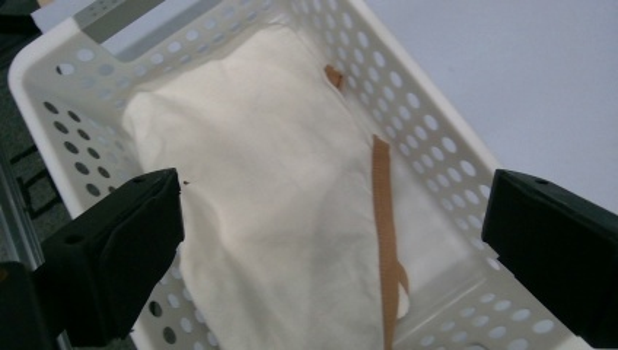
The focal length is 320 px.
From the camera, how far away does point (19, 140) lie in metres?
1.001

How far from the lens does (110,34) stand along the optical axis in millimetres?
179

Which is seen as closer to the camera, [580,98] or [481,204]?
[481,204]

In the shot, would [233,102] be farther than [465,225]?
Yes

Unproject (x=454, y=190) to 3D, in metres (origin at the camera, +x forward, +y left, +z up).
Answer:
(0.176, -0.080, -0.008)

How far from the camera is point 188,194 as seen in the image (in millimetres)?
201

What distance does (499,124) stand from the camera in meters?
0.213

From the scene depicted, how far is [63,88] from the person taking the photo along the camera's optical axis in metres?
0.186

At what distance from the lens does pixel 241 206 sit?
0.653 ft

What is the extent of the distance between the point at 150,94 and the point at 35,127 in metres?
0.079

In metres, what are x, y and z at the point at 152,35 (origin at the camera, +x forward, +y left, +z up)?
(0.241, 0.121, 0.107)

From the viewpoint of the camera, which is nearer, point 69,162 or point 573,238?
point 573,238

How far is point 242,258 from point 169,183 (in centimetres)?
11.8

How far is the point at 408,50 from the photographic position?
8.94 inches

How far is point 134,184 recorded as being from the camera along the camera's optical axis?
8.0 cm

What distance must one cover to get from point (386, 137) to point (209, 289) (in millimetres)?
145

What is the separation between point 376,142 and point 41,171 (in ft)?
3.830
